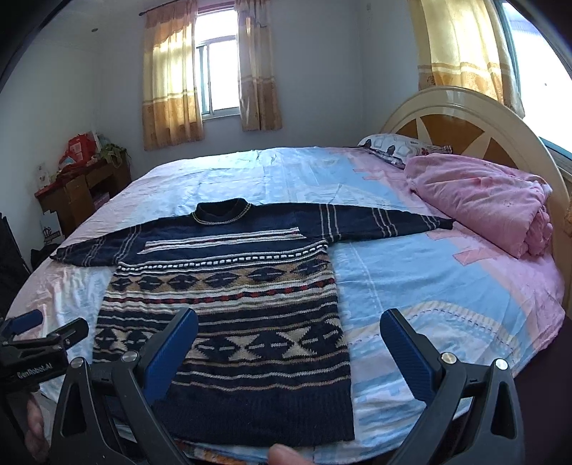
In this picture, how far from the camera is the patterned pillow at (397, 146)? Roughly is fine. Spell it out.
One hundred five centimetres.
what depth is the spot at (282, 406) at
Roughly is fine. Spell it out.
Twenty-one centimetres.
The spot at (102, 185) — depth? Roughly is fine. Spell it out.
One hundred seventy-one centimetres.
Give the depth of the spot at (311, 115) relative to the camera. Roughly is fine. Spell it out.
Two hundred ten centimetres.
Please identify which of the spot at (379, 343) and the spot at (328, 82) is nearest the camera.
The spot at (379, 343).
